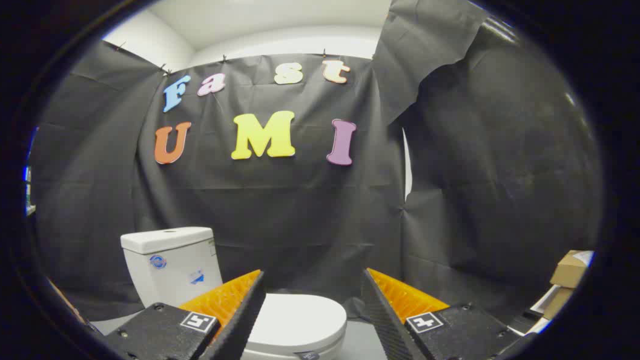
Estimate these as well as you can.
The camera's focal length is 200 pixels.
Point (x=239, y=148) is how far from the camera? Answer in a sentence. In camera coordinates, point (x=239, y=148) has a depth of 1.126 metres.
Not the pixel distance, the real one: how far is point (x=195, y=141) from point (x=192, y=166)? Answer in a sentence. The distance separating point (x=195, y=141) and point (x=192, y=166) is roughly 0.202 metres.
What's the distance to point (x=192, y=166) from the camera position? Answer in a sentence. From the viewpoint of this photo, point (x=192, y=166) is 1.080 metres away.
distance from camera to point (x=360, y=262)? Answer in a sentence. The range from the camera to point (x=360, y=262) is 1.105 metres.
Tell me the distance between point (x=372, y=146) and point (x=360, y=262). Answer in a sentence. The vector from point (x=372, y=146) to point (x=360, y=262) has a length of 0.840 metres.
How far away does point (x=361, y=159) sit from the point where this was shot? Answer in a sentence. The estimated depth of point (x=361, y=159) from the camera is 1.191 metres.
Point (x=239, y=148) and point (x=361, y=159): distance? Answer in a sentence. distance from point (x=239, y=148) to point (x=361, y=159) is roughly 0.761 metres
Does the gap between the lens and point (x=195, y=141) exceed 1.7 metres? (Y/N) N.
